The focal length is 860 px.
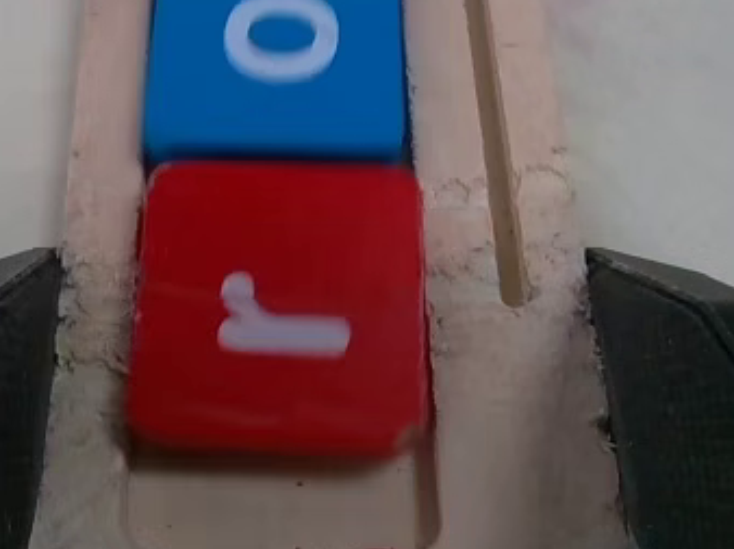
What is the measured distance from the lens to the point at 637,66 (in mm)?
125

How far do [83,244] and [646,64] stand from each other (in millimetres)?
82

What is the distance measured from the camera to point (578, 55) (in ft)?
0.409

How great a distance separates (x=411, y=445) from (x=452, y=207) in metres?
0.030

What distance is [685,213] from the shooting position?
11.8 cm

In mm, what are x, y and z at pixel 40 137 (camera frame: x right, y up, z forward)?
(-45, 19, 112)

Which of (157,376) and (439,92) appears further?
(439,92)

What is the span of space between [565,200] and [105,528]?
6.6 cm

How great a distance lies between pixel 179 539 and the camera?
89 mm

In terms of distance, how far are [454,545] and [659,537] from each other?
0.064 feet

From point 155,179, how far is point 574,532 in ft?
0.197

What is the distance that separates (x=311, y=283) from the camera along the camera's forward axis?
0.295ft

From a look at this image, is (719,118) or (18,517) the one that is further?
(719,118)

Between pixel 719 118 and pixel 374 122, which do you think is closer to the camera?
pixel 374 122

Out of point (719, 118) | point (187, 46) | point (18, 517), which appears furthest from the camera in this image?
point (719, 118)

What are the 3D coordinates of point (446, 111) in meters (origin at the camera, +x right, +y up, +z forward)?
(0.010, 0.021, 0.111)

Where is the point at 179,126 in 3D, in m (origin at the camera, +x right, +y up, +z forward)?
(-0.022, 0.017, 0.099)

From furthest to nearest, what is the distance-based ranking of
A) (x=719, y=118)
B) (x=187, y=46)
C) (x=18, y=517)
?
(x=719, y=118) > (x=187, y=46) > (x=18, y=517)

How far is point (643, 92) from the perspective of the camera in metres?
0.123

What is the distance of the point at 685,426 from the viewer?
0.084m

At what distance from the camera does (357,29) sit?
0.102 meters

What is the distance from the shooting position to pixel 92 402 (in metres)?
0.092

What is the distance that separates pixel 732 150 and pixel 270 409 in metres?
0.075
